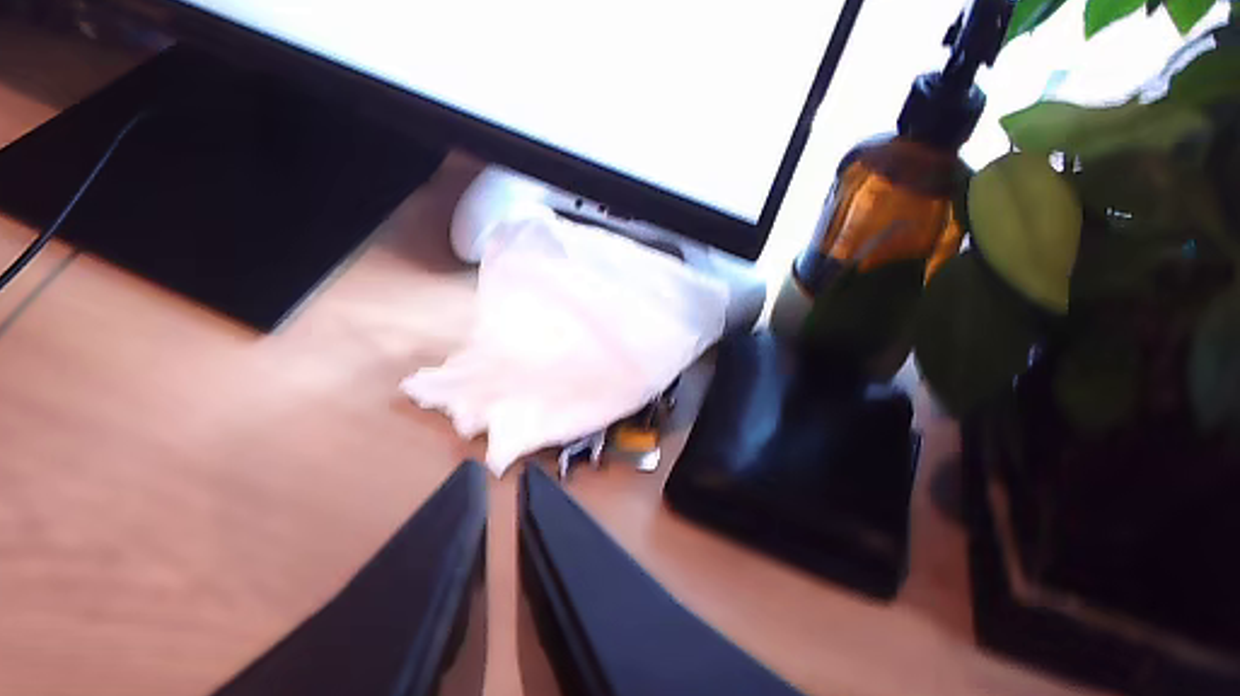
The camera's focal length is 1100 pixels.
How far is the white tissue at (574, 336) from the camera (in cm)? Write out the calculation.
Actual size ≈ 11.3 cm
Edges: (496, 470), (630, 243)
Size in pixels = √((630 − 496)² + (470 − 243)²) = 264 px
Depth = focal length × actual size ÷ size in pixels = 1100 × 11.3 ÷ 264 = 47.1 cm
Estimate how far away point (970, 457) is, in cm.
47.9
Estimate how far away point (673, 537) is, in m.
0.447
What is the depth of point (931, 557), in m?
0.460
